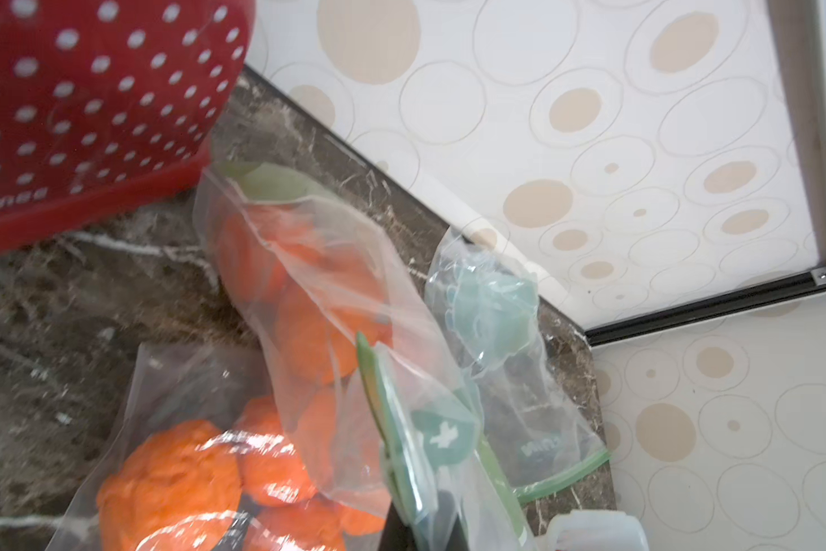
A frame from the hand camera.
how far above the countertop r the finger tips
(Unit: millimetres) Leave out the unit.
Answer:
226
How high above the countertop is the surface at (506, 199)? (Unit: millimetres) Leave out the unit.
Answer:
64
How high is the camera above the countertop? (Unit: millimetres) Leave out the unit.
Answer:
302
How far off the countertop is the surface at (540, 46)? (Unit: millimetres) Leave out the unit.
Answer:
212
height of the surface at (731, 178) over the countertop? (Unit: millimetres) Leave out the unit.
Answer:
319
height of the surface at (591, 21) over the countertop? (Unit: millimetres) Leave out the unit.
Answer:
260
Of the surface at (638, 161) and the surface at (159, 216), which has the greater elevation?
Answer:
surface at (638, 161)
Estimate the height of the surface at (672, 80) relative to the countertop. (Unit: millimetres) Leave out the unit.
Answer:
299
